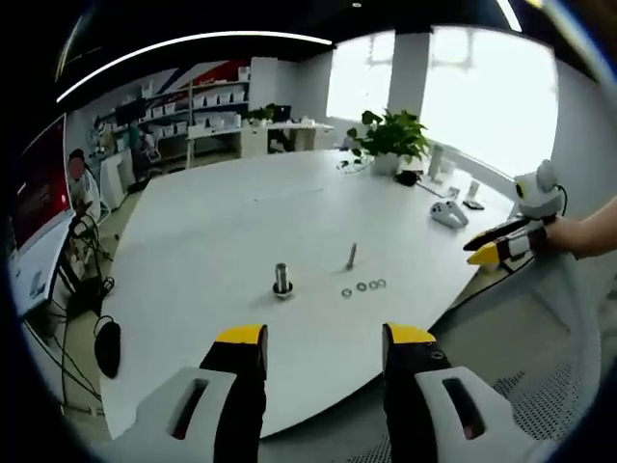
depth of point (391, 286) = 386 mm
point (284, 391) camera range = 212 mm
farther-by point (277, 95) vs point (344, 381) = 4167 mm
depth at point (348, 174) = 950 mm
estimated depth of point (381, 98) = 2797 mm
